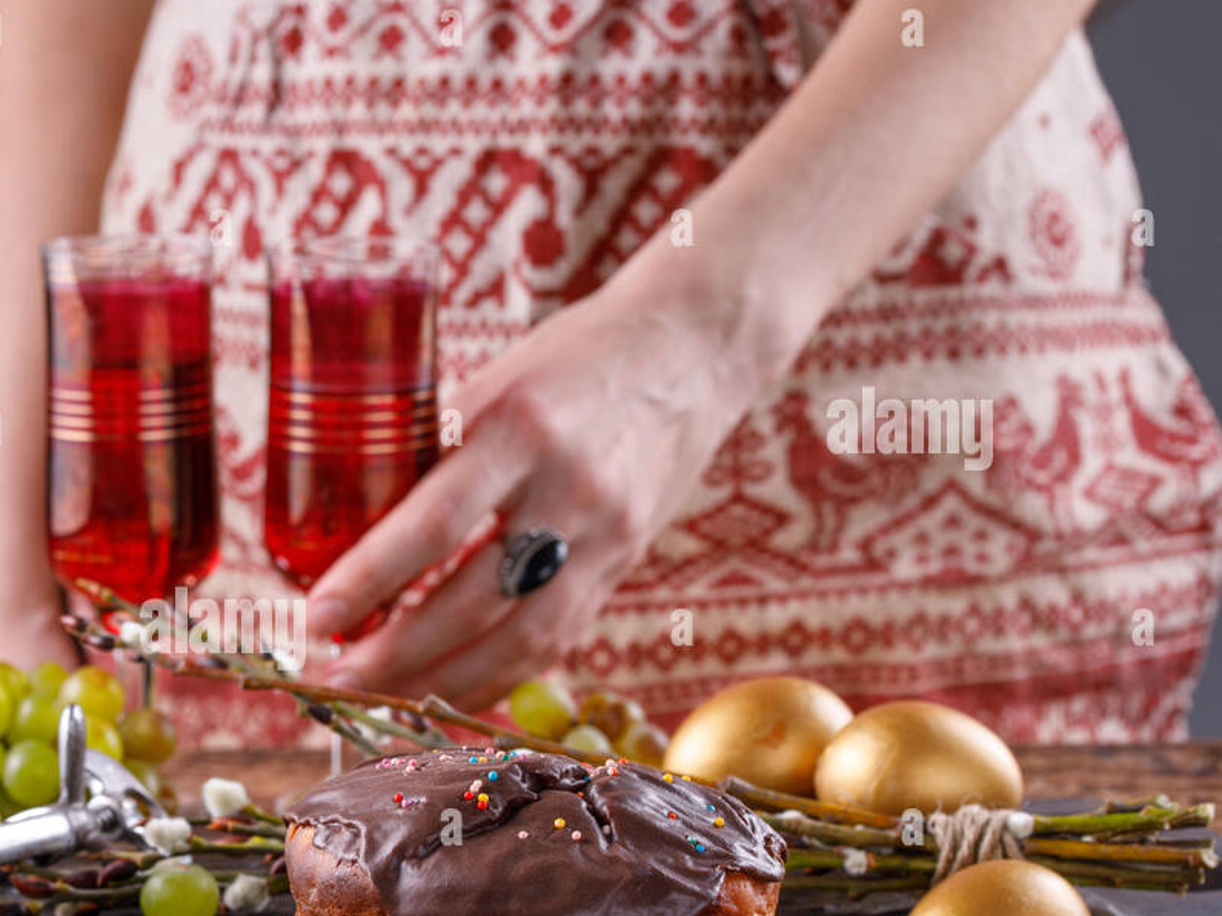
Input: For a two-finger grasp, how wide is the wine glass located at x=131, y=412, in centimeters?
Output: about 4.9 centimeters
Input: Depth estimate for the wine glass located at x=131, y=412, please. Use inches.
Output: about 38.5 inches
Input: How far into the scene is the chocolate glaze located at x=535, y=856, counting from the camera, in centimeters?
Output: about 68.7 centimeters
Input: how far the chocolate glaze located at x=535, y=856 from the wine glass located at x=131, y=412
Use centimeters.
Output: about 32.9 centimeters
